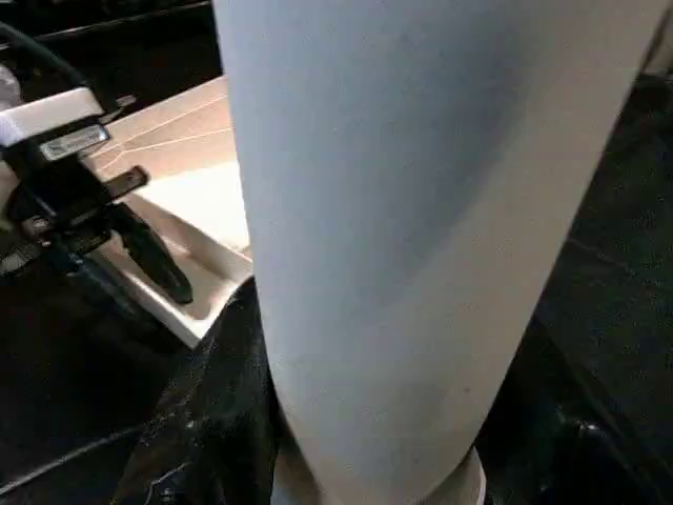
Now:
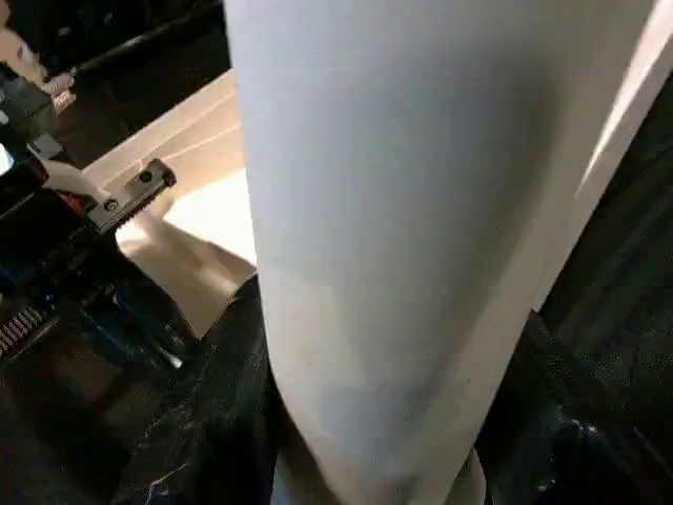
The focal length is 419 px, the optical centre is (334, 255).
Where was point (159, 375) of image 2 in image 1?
[130, 319]
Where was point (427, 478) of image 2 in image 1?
on the gripper
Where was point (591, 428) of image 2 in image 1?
on the gripper
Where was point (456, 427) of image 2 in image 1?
on the gripper
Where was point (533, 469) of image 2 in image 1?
on the gripper
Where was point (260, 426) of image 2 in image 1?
on the gripper
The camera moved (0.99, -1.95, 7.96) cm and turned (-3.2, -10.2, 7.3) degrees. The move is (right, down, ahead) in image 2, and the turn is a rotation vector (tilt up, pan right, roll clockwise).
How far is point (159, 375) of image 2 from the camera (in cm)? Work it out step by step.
Match in image 1: (130, 319)
Lens distortion: small
With the camera's turn undone = (130, 319) rotated by (3.2, 10.2, -7.3) degrees = (224, 311)
Disparity in x = 224 - 159 = 65 px
Pixels from centre = 224 - 334 = -110 px
Depth = (focal length * move right - pixels from centre * move ahead) / disparity = (419 * 0.99 - (-110) * 7.96) / 65 = (414.81 - (-875.6)) / 65 = 1290.41 / 65 = 19.9 cm
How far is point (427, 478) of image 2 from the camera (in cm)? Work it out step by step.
Match in image 1: it moves with the camera, so can't triangulate
Depth ≈ 7.4 cm
